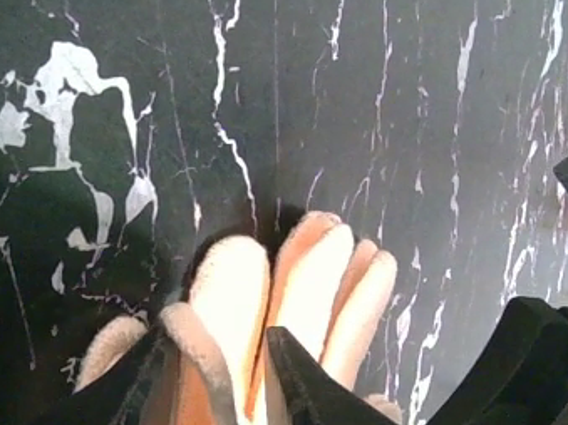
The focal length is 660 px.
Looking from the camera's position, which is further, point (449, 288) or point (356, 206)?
point (449, 288)

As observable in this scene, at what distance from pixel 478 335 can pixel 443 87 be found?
0.180 m

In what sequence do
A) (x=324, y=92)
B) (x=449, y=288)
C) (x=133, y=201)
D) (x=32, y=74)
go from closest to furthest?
(x=32, y=74) → (x=133, y=201) → (x=324, y=92) → (x=449, y=288)

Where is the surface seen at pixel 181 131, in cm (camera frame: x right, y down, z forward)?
(-2.2, -1.7, 14.1)

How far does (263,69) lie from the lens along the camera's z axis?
0.526 feet

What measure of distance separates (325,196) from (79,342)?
94 mm

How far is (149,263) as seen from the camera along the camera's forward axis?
5.55 inches

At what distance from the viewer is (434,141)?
0.854ft

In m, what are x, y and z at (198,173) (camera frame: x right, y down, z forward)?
(-0.019, -0.009, 0.148)

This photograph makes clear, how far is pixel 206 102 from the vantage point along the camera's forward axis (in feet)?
0.478

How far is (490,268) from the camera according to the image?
369 millimetres

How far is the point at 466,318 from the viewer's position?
355 millimetres

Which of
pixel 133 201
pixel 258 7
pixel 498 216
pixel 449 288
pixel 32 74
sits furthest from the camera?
pixel 498 216

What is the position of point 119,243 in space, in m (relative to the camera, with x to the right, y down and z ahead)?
(-0.034, 0.006, 0.132)

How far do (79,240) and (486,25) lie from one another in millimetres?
212

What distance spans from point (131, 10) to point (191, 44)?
0.018 m

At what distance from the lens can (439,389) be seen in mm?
347

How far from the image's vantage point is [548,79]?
0.377m

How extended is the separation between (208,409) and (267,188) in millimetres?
58

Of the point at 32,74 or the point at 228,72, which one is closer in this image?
the point at 32,74

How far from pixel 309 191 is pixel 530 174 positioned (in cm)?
24.3

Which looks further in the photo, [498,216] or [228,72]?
[498,216]

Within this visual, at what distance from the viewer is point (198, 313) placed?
15.2 cm
